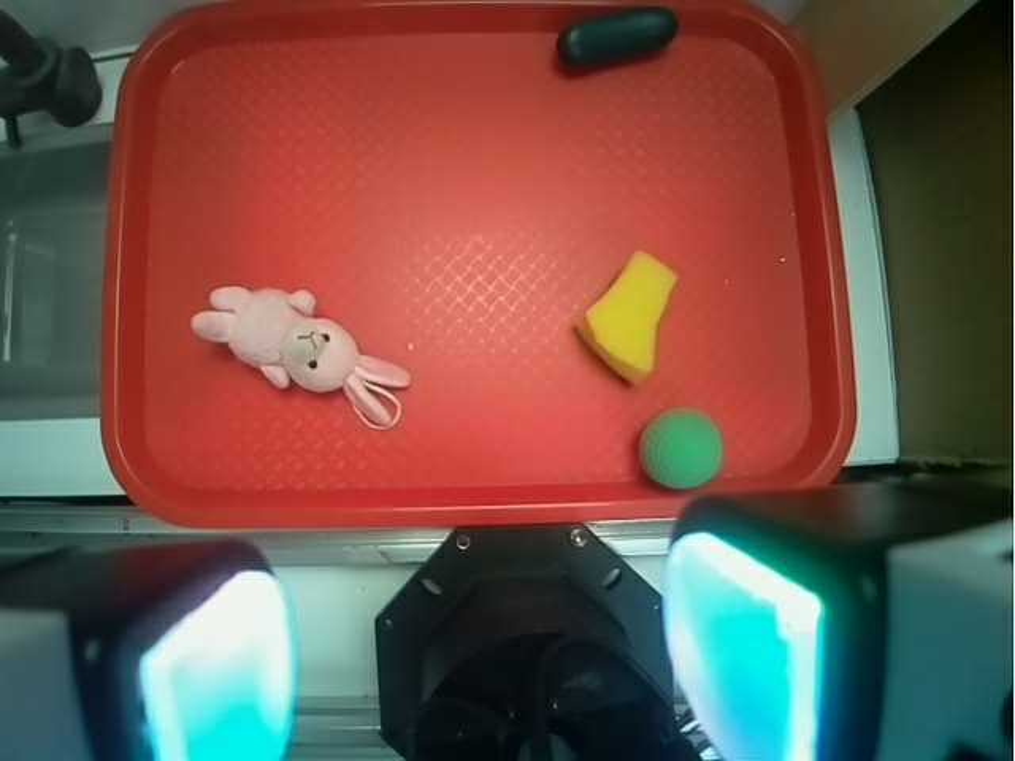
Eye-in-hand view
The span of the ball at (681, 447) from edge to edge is 4.0cm.
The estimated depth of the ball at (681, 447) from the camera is 26.2cm.
